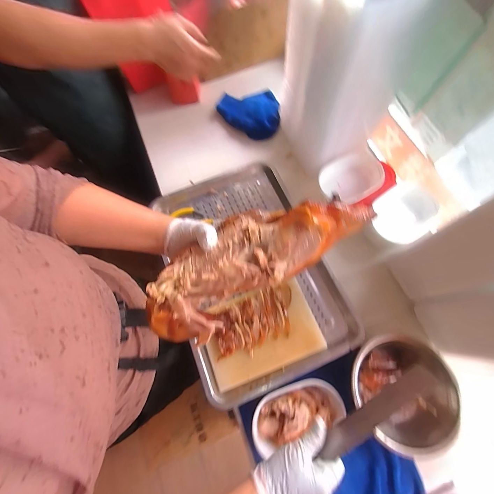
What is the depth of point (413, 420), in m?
0.412
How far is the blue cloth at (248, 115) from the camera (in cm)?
71.6
